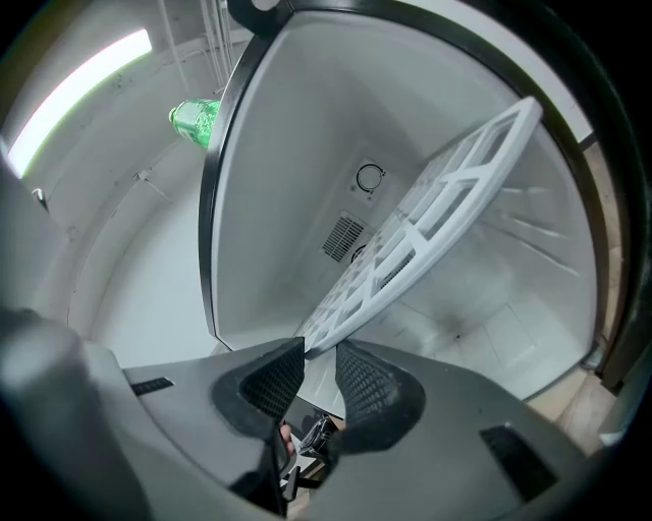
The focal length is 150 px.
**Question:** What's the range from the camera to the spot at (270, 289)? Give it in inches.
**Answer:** About 11 inches.

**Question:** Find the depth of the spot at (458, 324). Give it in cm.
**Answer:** Roughly 26 centimetres.

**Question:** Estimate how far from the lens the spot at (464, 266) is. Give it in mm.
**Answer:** 221 millimetres.

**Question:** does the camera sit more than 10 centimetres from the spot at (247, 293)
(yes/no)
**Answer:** Yes.

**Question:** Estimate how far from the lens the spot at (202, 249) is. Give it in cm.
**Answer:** 11 centimetres.

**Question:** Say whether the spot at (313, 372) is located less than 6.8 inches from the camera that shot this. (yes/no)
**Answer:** No.

